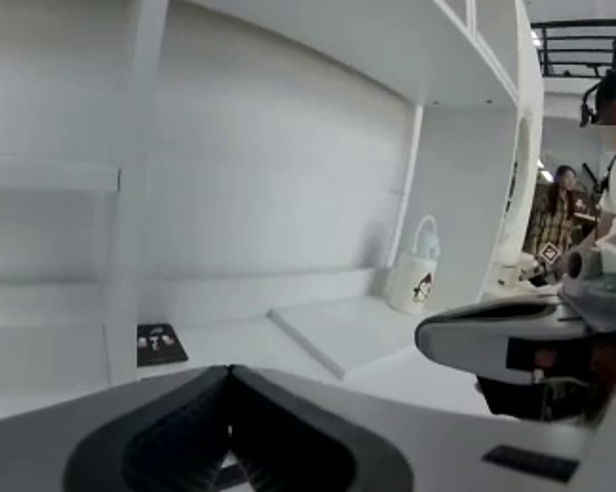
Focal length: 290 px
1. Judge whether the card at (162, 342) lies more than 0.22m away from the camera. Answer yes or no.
Yes
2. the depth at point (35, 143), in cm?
24.4cm
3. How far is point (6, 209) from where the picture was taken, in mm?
237mm
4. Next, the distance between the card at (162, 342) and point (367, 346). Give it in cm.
33.3cm
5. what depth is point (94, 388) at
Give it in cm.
24.2cm
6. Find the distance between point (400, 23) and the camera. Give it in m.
0.346m
